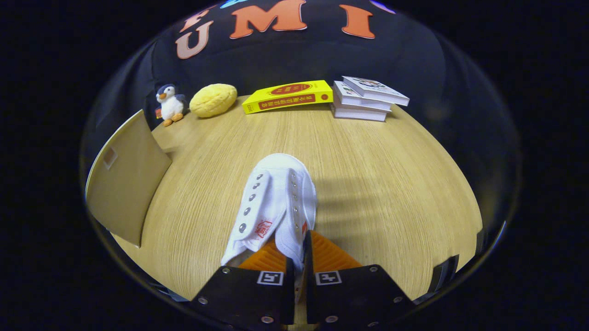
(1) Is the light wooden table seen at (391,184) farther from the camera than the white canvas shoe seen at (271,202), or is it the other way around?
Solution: Farther: the light wooden table
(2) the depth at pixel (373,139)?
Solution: About 31.4 centimeters.
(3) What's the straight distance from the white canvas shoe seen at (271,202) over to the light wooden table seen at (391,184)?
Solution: ~20.7 centimeters
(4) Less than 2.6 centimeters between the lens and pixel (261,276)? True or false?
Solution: false
